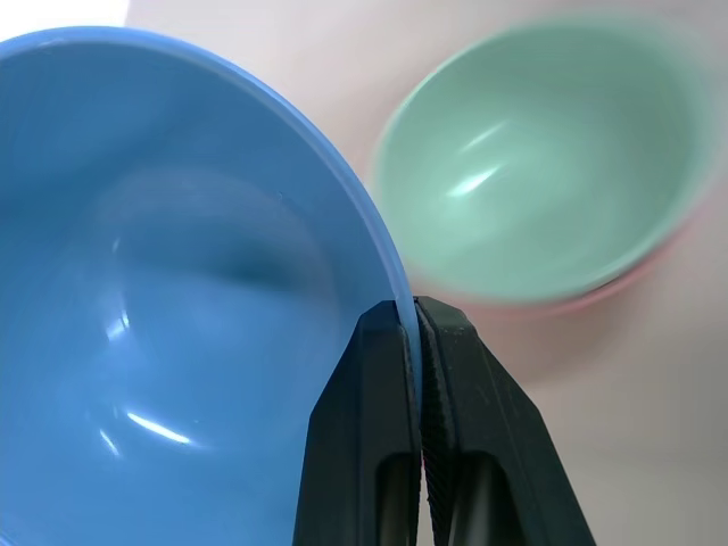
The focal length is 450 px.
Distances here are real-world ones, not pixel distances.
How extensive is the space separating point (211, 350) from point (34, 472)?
6.2 centimetres

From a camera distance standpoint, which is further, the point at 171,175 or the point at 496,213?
the point at 496,213

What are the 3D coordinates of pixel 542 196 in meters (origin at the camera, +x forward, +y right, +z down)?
(0.240, 0.096, -0.042)

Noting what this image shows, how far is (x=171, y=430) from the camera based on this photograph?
0.139 meters

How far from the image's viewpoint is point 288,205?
115 mm

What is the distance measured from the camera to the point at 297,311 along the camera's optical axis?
0.128m

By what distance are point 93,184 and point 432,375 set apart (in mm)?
113

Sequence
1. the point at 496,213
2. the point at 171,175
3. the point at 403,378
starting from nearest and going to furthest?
1. the point at 403,378
2. the point at 171,175
3. the point at 496,213

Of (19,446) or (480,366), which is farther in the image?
(19,446)

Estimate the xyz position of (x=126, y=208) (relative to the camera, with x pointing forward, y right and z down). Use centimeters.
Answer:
(13.2, -7.0, -2.0)

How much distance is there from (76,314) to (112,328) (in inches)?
0.43

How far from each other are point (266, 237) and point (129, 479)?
0.087m

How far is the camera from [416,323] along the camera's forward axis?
8.0 cm

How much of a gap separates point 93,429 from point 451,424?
0.127m

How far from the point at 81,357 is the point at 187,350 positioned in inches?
1.33

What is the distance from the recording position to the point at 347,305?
4.61 inches

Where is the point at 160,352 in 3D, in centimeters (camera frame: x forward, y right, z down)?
(14.2, -6.5, 2.5)

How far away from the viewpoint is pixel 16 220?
125mm

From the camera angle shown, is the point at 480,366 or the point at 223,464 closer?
the point at 480,366

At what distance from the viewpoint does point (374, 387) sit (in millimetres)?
66

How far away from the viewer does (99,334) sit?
0.462ft

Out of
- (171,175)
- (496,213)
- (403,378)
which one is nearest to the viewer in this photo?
(403,378)

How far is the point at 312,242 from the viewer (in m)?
0.118
